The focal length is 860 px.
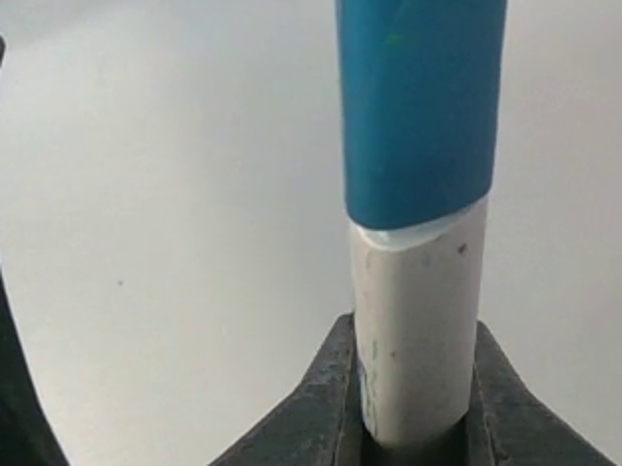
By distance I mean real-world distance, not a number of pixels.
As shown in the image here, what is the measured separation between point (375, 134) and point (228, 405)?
1.166 ft

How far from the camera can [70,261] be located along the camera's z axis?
1.495 feet

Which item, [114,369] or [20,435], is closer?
[20,435]

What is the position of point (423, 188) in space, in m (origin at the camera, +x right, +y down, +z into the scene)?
(0.010, -0.004, 0.075)

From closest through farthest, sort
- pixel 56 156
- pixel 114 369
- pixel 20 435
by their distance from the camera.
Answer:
pixel 20 435
pixel 114 369
pixel 56 156

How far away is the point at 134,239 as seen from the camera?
456 mm

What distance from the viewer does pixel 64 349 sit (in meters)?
0.436

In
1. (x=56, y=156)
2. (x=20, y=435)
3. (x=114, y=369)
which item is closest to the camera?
(x=20, y=435)

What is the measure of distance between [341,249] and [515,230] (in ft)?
0.291

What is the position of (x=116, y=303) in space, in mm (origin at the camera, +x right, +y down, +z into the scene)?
(-94, 35, 443)

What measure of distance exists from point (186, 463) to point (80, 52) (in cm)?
24.8

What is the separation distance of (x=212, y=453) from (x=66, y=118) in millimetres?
208

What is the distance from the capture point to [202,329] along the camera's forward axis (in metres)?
0.430

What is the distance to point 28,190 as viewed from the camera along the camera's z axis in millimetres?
478

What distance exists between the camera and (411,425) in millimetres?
95

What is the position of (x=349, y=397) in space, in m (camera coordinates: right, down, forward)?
(0.005, 0.020, 0.105)

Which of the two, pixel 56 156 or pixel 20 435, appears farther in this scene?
pixel 56 156

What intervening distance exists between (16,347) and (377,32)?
0.449 feet

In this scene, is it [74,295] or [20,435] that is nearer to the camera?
[20,435]

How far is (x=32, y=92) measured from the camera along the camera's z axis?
50.6 centimetres

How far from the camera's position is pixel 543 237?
1.393 feet

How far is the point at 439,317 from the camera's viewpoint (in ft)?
0.280

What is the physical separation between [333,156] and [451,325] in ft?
1.243
